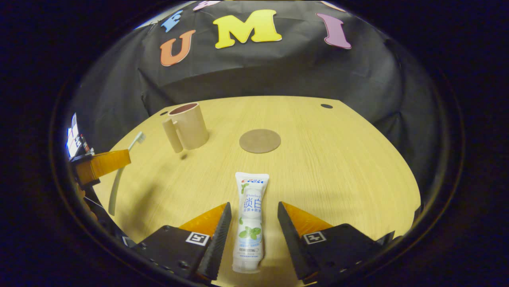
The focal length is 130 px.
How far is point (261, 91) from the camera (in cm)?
62.0
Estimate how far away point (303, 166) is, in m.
0.217
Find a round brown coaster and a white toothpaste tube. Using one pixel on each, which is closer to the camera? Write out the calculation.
Round brown coaster: pixel (260, 140), depth ~ 28.6 cm
White toothpaste tube: pixel (251, 182), depth ~ 18.0 cm
Compare the depths: 18.0 < 28.6
Answer: white toothpaste tube
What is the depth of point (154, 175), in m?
0.217
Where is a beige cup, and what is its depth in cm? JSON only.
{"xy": [184, 122], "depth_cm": 23.3}
